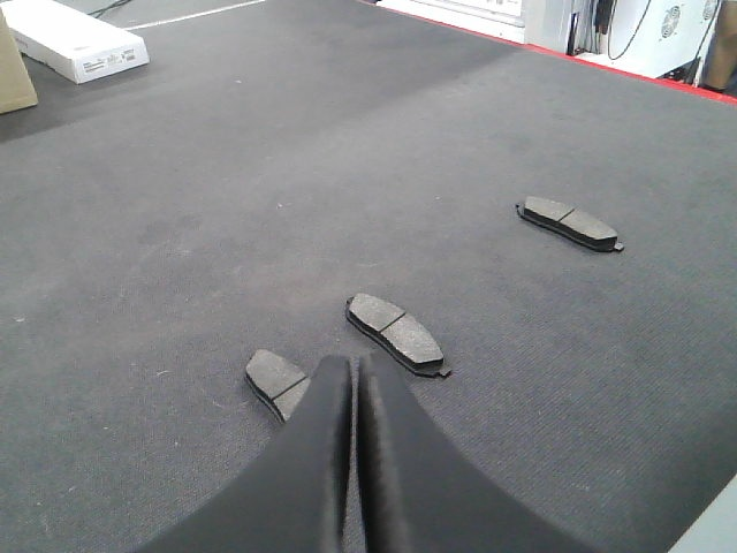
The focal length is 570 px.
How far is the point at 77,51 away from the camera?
99.2cm

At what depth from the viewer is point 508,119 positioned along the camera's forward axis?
2.580 feet

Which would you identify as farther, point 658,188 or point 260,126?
point 260,126

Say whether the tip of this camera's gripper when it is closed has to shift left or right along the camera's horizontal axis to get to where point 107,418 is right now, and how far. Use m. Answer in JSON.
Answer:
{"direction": "left", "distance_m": 0.182}

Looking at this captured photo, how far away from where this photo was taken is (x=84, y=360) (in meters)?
0.469

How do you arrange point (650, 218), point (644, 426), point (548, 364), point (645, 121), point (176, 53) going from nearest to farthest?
point (644, 426), point (548, 364), point (650, 218), point (645, 121), point (176, 53)

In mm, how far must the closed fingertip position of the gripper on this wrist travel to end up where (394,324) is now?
349

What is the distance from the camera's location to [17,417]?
427mm

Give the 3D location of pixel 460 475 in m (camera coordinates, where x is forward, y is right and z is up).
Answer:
(0.074, 0.014, -0.029)

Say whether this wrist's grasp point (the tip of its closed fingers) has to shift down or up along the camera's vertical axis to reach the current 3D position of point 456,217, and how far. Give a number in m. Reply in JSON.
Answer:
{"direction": "up", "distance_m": 0.068}

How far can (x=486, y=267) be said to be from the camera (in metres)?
0.536

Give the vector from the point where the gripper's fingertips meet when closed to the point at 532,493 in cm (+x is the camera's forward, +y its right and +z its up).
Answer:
(24.2, 11.3, -12.3)

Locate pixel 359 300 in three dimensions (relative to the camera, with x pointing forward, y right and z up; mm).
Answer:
(492, 5, -41)

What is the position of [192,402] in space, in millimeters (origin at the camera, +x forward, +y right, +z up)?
(430, -122, -113)

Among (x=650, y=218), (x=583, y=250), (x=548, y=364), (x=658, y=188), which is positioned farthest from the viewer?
(x=658, y=188)

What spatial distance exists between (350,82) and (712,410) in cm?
70.4

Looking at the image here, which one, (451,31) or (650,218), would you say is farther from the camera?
(451,31)

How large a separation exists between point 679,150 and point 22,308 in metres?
0.736

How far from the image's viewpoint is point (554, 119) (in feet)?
2.550

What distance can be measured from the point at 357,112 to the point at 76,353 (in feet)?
1.695

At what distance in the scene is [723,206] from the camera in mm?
591

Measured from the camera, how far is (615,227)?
1.886ft

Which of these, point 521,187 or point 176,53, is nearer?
point 521,187

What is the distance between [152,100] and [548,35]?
701 mm

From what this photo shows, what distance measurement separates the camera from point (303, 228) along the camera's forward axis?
1.978ft

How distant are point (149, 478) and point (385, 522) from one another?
359 millimetres

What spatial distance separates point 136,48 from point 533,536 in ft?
3.697
